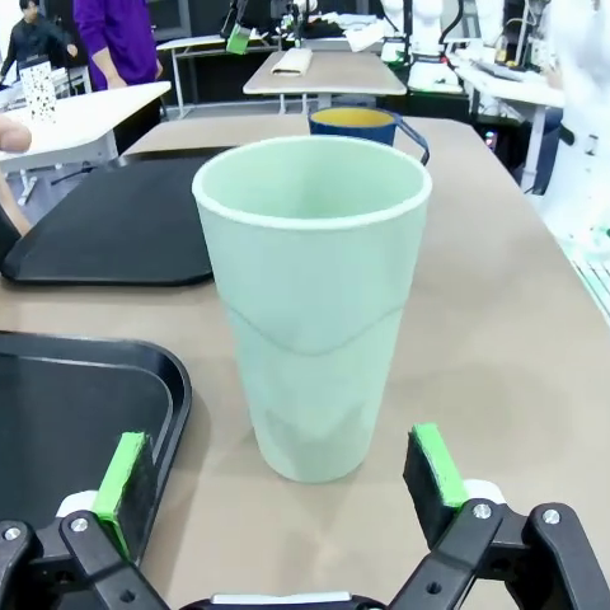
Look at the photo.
Query: What would a ruler say the tumbler is, lengthwise in meters? Leave out the unit.
Result: 0.146
Query: Measured side to side, is the tumbler larger than 0.1 meters? (yes/no)
Result: no
